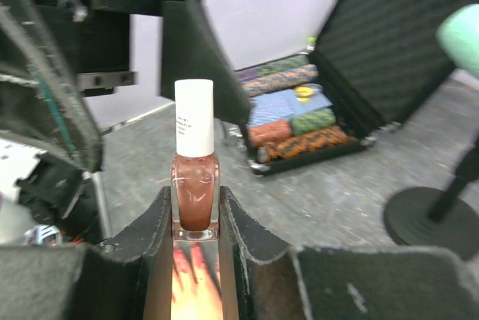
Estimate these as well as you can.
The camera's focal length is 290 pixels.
In person, which is bigger, the white cap or the small brownish polish bottle?
the small brownish polish bottle
More than 3 cm wide: is that true of the small brownish polish bottle?
no
Teleop here, how wide is the white cap so I can set the jaws?
I'd say 1.5 cm.
The small brownish polish bottle — depth?
Roughly 11.7 cm.
